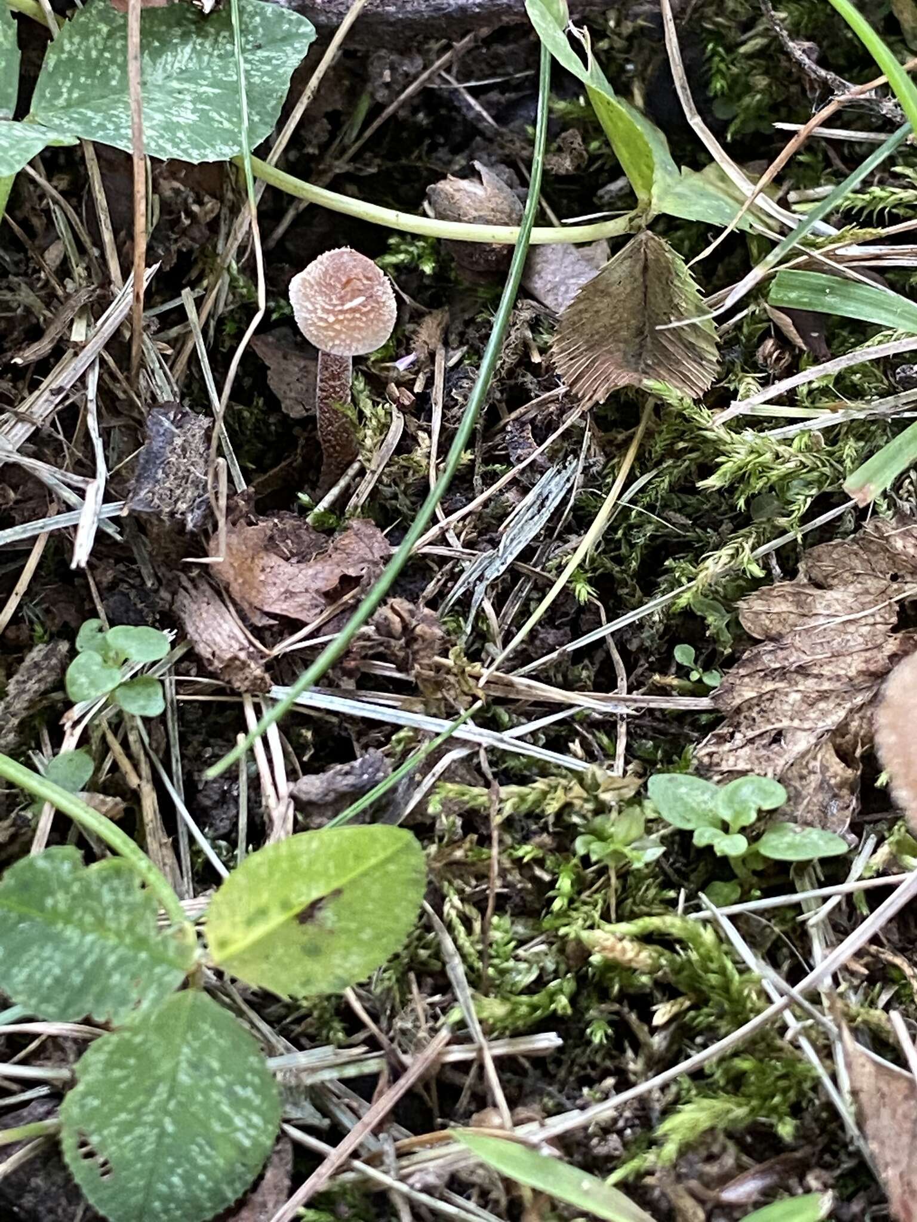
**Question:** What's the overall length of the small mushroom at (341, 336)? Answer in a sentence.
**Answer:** Measured along its longest side, the small mushroom at (341, 336) is about 1 inch.

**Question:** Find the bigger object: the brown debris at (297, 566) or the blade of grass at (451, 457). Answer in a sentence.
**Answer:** Between the blade of grass at (451, 457) and the brown debris at (297, 566), the bigger item is the blade of grass.

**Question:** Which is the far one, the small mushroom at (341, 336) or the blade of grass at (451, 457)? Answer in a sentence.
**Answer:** Of the small mushroom at (341, 336) and the blade of grass at (451, 457), the one with the larger depth is the small mushroom.

